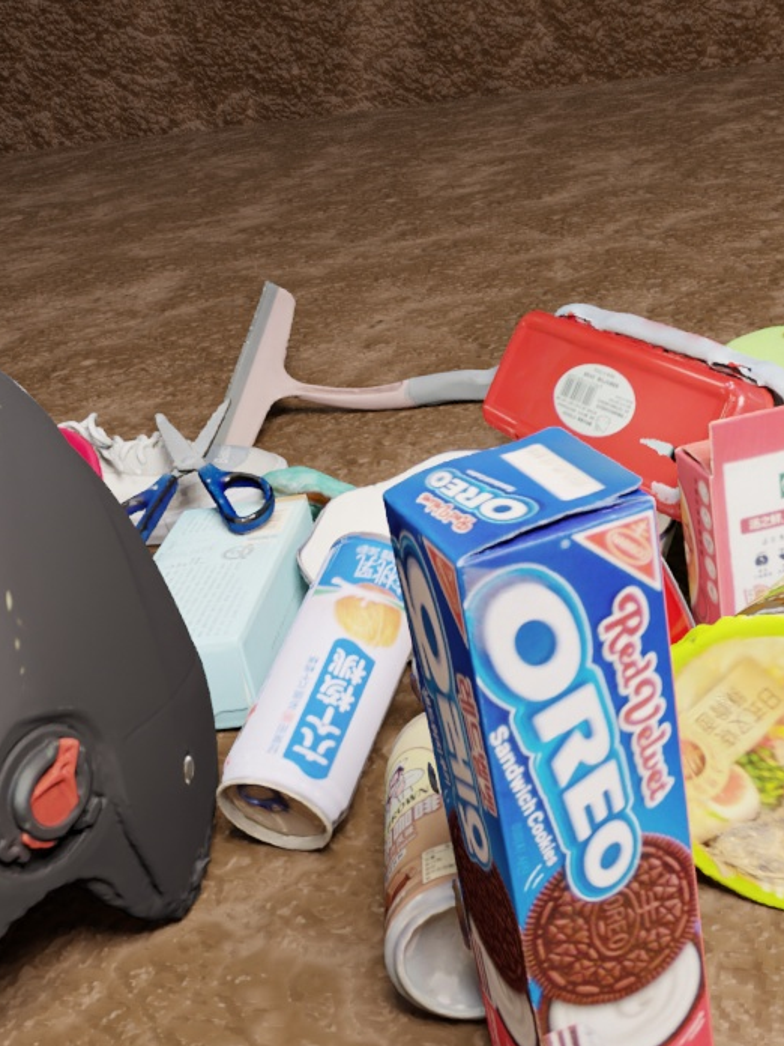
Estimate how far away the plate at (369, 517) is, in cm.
73.8
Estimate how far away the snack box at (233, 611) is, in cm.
71.6
